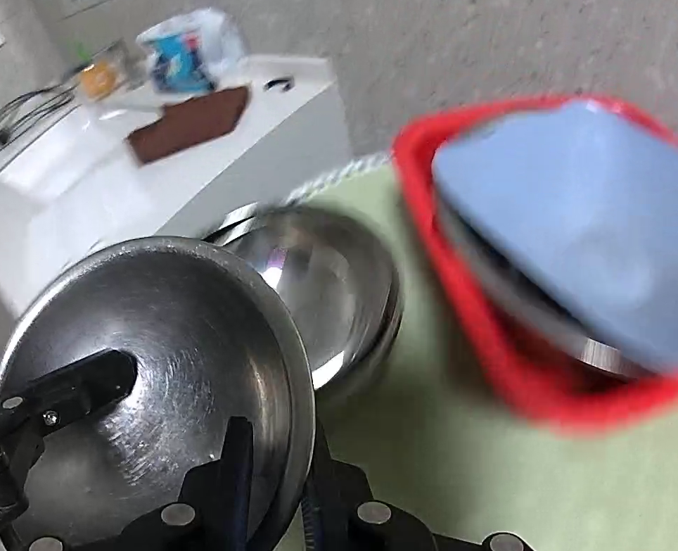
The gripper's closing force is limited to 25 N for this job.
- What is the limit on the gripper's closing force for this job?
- The closing force is limited to 25 N.
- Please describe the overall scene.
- A black gripper is at a shiny metal bowl, with more metalware behind it on a light green surface. To the right is a red container holding a light blue item and other dishes. In the background, a brown cloth and a blue-and-white bag rest by a white sink.
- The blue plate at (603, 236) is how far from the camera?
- 22.1 cm.
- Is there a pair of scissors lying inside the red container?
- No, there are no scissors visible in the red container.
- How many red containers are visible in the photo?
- One red container.
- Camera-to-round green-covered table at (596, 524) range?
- 16.1 cm.
